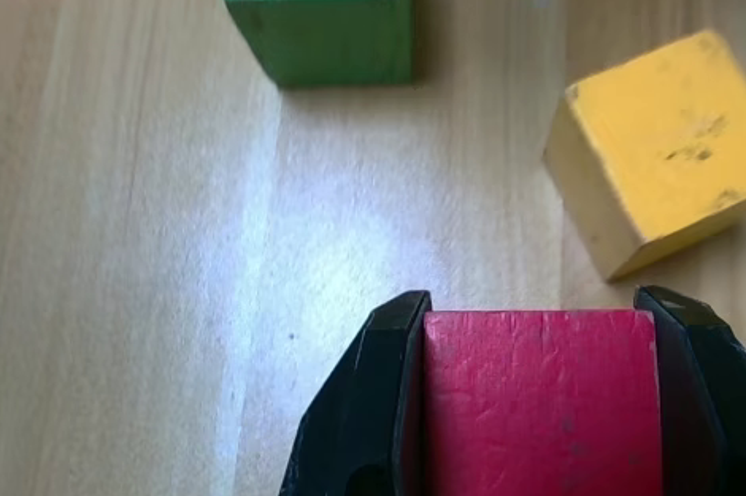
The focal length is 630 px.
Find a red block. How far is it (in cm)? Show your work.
Pixel: (543, 420)
Edge pixels: (426, 431), (661, 429)
Size in pixels = sqrt((661 - 426)^2 + (431 - 429)^2) = 235 px
True size ≈ 3.8 cm
Depth = focal length * true size / size in pixels = 630 * 3.8 / 235 = 10.2 cm
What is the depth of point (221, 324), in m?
0.162
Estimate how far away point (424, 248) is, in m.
0.168
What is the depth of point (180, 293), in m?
0.163
